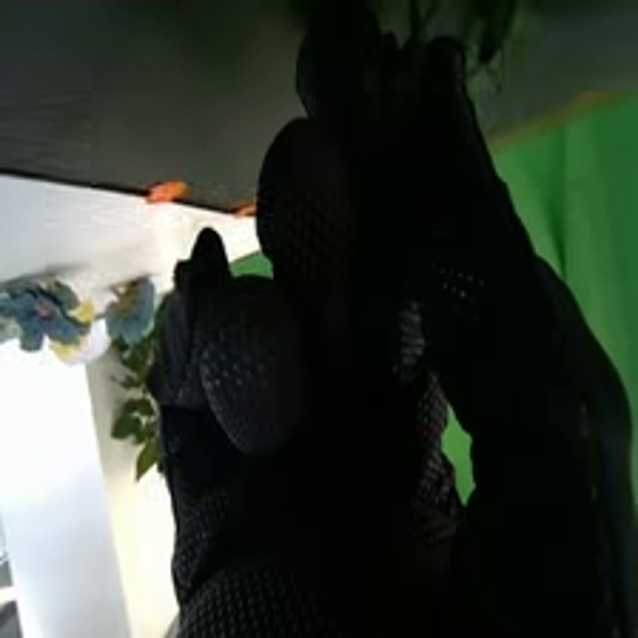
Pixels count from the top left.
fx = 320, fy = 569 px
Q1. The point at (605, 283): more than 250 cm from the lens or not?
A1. Nope.

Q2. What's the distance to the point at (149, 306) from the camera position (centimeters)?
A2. 31.3 cm.

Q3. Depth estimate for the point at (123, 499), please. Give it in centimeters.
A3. 262.7 cm.

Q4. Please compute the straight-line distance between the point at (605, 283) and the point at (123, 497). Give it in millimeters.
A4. 3149 mm.

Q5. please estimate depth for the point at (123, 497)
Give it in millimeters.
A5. 2631 mm.

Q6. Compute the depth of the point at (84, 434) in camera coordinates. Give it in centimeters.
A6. 249.9 cm.

